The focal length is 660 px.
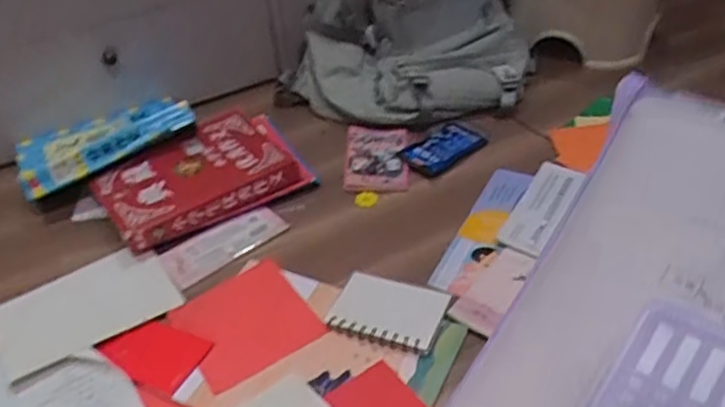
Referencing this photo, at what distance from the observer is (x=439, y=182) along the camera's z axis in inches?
38.60

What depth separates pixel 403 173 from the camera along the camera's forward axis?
983 millimetres

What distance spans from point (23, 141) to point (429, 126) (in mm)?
649

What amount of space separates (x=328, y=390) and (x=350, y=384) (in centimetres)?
3.1

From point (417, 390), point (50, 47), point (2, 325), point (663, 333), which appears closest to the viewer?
point (663, 333)

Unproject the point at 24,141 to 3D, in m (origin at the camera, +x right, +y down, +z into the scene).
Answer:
(-0.539, -0.100, 1.048)

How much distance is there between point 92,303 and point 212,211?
7.59 inches

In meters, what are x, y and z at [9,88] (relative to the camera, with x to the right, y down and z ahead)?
(-0.550, -0.179, 1.025)

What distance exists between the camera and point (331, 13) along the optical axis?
1.132 m

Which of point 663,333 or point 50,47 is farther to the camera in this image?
point 50,47

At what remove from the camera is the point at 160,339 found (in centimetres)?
76.8

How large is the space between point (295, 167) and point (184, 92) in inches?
18.10

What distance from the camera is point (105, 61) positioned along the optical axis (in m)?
1.069

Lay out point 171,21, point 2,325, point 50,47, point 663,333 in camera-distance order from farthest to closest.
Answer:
point 171,21 → point 50,47 → point 2,325 → point 663,333

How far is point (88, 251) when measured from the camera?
0.906m

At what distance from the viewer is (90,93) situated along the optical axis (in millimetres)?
1077

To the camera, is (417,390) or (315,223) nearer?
(417,390)

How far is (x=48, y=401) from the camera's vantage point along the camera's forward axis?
717 millimetres

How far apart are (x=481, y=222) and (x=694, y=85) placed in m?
0.612

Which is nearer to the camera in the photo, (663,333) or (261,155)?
(663,333)

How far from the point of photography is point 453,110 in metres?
1.069

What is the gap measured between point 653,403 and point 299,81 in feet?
3.104

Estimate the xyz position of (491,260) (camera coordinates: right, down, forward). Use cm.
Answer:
(16.1, 7.1, 82.3)
